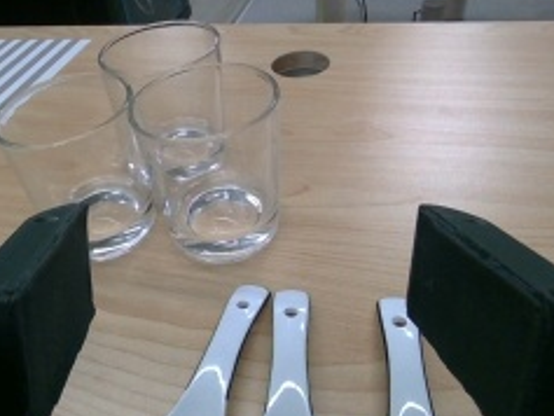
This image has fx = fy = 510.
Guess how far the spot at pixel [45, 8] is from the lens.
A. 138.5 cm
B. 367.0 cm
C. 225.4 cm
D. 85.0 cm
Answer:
A
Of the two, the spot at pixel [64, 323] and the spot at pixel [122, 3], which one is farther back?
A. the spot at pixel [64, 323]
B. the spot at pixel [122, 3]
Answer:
B
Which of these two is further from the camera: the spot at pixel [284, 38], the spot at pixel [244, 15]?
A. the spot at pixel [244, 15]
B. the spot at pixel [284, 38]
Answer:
A
